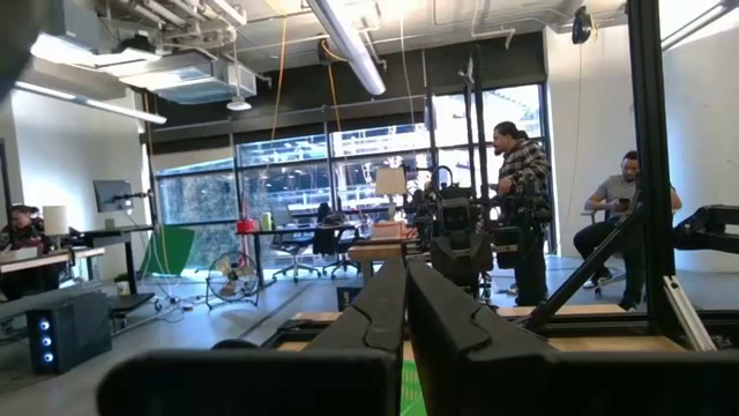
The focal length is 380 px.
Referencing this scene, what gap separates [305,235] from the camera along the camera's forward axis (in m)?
5.073

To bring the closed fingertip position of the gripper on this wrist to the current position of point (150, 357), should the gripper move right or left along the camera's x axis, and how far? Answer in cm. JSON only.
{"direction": "left", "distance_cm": 3.1}

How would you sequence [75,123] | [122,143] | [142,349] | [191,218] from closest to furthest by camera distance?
[142,349] → [75,123] → [122,143] → [191,218]

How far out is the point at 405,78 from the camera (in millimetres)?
4803

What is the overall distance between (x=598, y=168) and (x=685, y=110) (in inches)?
34.78

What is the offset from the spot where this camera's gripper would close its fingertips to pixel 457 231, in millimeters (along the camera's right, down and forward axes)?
(128, 13, 496)

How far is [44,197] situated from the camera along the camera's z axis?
3.730 meters

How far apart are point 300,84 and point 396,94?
1.325 metres

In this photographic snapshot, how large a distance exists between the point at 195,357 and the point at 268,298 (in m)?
4.728

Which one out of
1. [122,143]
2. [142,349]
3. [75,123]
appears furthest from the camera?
[122,143]

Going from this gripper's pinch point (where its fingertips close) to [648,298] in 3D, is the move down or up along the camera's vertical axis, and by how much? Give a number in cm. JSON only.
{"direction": "down", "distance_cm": 13.8}

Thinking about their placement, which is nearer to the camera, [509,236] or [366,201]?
[509,236]

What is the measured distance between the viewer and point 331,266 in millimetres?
5070

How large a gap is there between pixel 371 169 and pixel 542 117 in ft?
7.132

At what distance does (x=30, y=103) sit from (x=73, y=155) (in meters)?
0.603

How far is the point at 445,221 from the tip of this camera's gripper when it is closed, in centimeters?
52.1

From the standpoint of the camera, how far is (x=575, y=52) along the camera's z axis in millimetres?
4095

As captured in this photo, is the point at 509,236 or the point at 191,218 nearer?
the point at 509,236

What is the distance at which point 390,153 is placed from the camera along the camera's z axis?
489.9 centimetres

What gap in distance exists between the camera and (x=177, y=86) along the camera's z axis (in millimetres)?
4568

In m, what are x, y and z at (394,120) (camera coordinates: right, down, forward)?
(0.289, -1.184, 4.874)

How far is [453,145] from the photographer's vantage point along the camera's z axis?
467.7cm

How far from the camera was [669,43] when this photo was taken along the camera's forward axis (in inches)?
142.47

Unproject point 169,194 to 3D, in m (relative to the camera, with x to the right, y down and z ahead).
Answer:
(-2.915, -0.245, 5.344)

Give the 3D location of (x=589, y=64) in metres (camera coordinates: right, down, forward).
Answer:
(2.377, -1.614, 4.053)

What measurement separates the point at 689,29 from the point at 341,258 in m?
4.402
